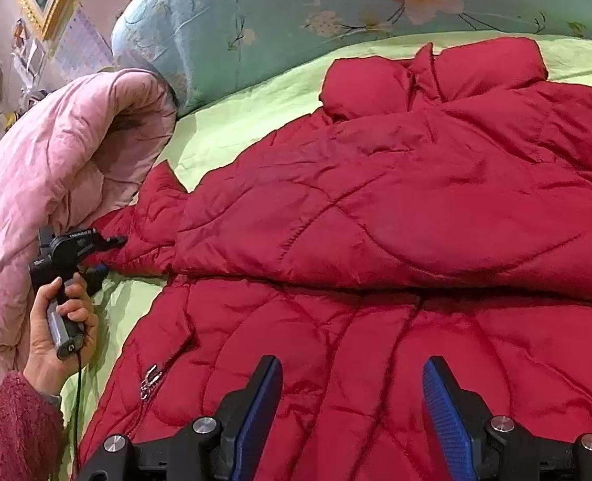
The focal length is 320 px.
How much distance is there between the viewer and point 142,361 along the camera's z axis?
0.848 feet

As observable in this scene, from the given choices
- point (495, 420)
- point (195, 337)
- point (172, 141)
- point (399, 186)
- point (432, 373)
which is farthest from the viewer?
point (172, 141)

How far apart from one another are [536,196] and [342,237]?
4.66 inches

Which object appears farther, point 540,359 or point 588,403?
point 540,359

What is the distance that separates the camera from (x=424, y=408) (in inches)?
4.89

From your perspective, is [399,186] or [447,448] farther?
[399,186]

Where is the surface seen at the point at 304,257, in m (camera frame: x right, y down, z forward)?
(0.006, 0.011, 0.204)

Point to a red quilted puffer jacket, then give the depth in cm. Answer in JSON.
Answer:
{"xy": [448, 244], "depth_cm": 14.8}

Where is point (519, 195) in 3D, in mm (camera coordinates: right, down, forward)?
(124, -29, 149)

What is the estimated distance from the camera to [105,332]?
0.381 meters

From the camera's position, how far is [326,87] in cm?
36.0

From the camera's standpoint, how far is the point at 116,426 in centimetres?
22.5

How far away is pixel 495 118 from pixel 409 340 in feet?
0.541

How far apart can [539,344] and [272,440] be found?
149 mm

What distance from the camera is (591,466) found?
3.6cm

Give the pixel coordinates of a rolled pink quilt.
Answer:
(39, 213)

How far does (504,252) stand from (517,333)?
1.61 inches

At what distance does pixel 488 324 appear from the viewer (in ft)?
0.452

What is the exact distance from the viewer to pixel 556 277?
0.113 metres
